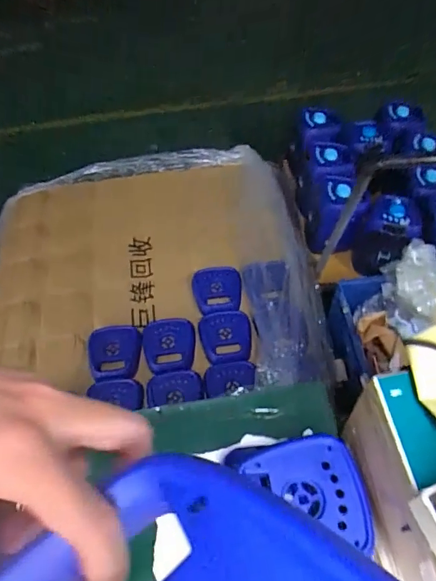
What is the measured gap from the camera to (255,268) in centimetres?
157.9

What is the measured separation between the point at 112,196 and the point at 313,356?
1.155 meters

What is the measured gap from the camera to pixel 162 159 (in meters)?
2.031

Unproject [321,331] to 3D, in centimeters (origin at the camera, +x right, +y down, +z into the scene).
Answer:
(32.8, 12.9, 139.3)

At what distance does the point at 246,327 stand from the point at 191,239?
621mm

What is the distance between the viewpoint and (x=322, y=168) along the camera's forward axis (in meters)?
1.793

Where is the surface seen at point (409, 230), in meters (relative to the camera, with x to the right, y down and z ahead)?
(0.642, -0.202, 1.477)

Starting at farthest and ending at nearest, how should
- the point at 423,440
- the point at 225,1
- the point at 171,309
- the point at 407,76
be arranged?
the point at 407,76
the point at 171,309
the point at 225,1
the point at 423,440

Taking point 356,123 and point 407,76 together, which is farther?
point 356,123

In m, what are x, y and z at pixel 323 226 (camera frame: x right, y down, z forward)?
(0.398, -0.241, 1.656)

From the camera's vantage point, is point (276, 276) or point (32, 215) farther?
point (32, 215)

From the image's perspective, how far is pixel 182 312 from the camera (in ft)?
4.935

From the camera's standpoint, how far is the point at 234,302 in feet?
4.968

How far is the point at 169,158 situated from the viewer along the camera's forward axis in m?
2.045

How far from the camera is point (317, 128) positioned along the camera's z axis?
80.01 inches

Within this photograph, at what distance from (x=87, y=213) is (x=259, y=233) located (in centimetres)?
76.2

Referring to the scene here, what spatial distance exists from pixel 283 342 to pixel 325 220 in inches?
21.48

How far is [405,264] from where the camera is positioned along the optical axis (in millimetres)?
1252

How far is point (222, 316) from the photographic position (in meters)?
1.459

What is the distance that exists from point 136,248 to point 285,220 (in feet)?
2.070

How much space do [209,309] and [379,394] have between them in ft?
3.331

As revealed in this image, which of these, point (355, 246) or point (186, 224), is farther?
point (186, 224)

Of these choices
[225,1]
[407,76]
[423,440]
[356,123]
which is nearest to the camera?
[423,440]
